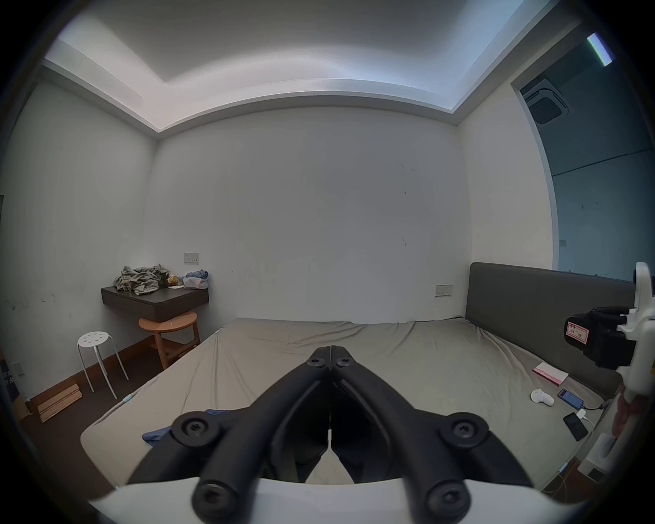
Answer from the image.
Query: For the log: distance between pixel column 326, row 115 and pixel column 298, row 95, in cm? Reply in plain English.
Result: The distance of pixel column 326, row 115 from pixel column 298, row 95 is about 30.4 cm.
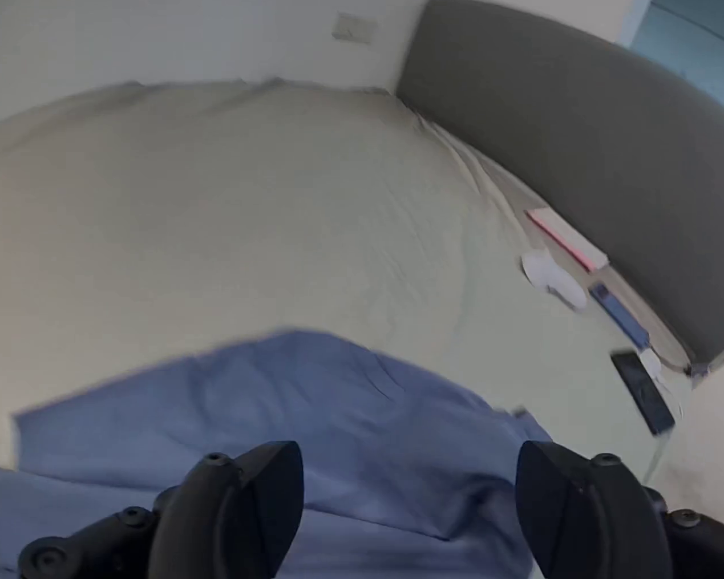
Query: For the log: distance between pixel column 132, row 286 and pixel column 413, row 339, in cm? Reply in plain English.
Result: The distance of pixel column 132, row 286 from pixel column 413, row 339 is about 33.5 cm.
